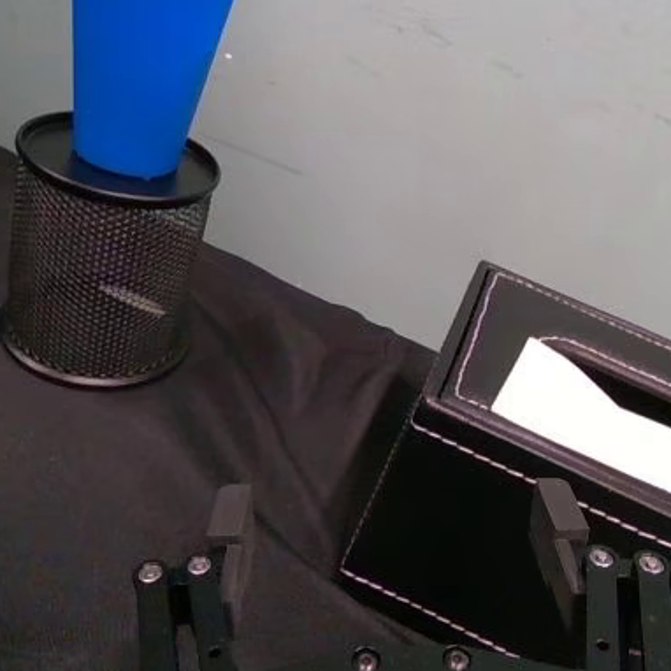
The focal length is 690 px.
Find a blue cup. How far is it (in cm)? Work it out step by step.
Position in the image: (151, 11)
Opposite edges: (74, 41), (205, 82)
Size in the image = sqrt((205 - 74)^2 + (82 - 41)^2) = 137 px
Actual size ≈ 5.0 cm
Distance = focal length * actual size / size in the image = 690 * 5.0 / 137 = 25.2 cm
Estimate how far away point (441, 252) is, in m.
0.720
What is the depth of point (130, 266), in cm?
27.9
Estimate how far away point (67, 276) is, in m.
0.280
